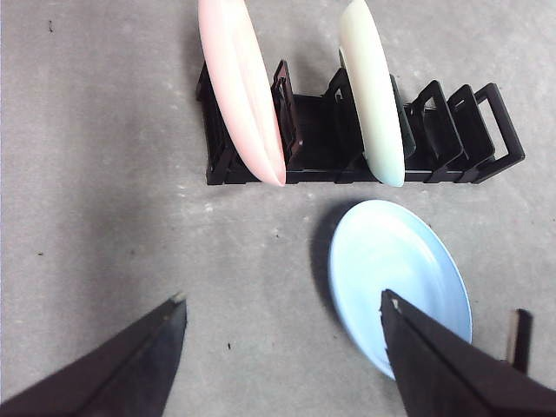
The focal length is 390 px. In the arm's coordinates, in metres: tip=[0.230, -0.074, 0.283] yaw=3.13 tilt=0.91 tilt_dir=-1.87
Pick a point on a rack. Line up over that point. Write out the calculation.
Rack: pixel (313, 166)
Going straight down, the gripper lands at: (182, 382)
Offset right in the picture ≈ 0.118 m
Offset up in the picture ≈ 0.228 m
Picture right, in the arm's axes = (cos(yaw), sin(yaw)) = (cos(3.13), sin(3.13)) = (-1.000, 0.012)
Picture up, in the arm's axes = (-sin(yaw), cos(yaw)) = (-0.012, -1.000)
Move = offset right · picture right + offset up · picture up = 0.118 · (-1.000, 0.012) + 0.228 · (-0.012, -1.000) = (-0.121, -0.227) m
New position = tip + move = (0.230, -0.074) + (-0.121, -0.227) = (0.109, -0.301) m
Distance to move = √((-0.121)² + (-0.227)²) = 0.257 m
Lined up to begin with (within 0.02 m)? 0.257 ≥ 0.02, so no
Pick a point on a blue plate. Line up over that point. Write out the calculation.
Blue plate: pixel (400, 278)
Going straight down, the gripper lands at: (182, 382)
Offset right in the picture ≈ 0.236 m
Offset up in the picture ≈ 0.116 m
Picture right, in the arm's axes = (cos(yaw), sin(yaw)) = (cos(3.13), sin(3.13)) = (-1.000, 0.012)
Picture up, in the arm's axes = (-sin(yaw), cos(yaw)) = (-0.012, -1.000)
Move = offset right · picture right + offset up · picture up = 0.236 · (-1.000, 0.012) + 0.116 · (-0.012, -1.000) = (-0.237, -0.113) m
New position = tip + move = (0.230, -0.074) + (-0.237, -0.113) = (-0.007, -0.187) m
Distance to move = √((-0.237)² + (-0.113)²) = 0.263 m
Lined up to begin with (within 0.02 m)? 0.263 ≥ 0.02, so no
